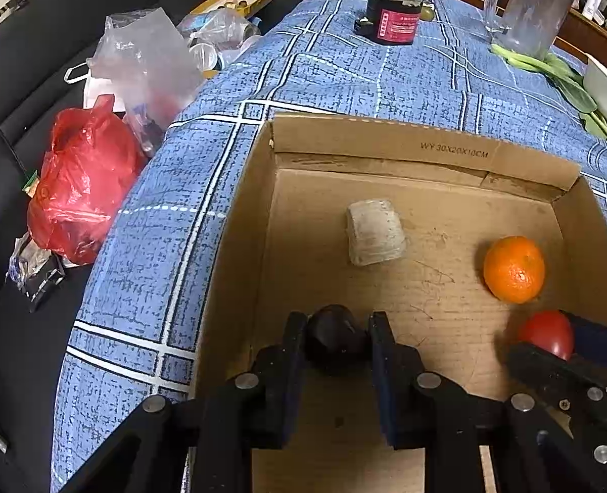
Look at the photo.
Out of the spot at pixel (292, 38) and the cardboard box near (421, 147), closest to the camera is the cardboard box near (421, 147).
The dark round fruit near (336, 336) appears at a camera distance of 10.6 cm.
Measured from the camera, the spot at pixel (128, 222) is 15.4 cm away.
